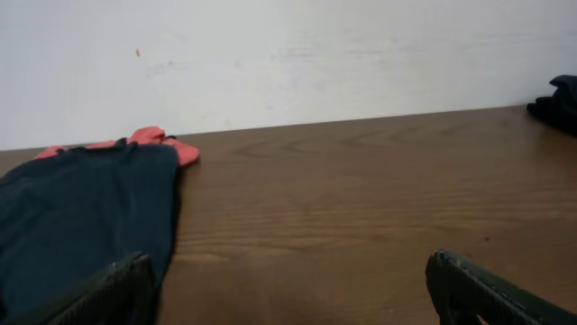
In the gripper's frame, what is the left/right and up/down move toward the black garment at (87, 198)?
To center the black garment at (87, 198) on the tool axis, the gripper moves 263 mm left and 133 mm down.
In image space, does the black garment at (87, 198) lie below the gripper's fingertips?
No.
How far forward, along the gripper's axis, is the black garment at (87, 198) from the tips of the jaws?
The along-axis distance from the fingertips to the black garment at (87, 198) works out to 245 mm.
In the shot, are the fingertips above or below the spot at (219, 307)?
In the shot, the fingertips are above the spot at (219, 307).
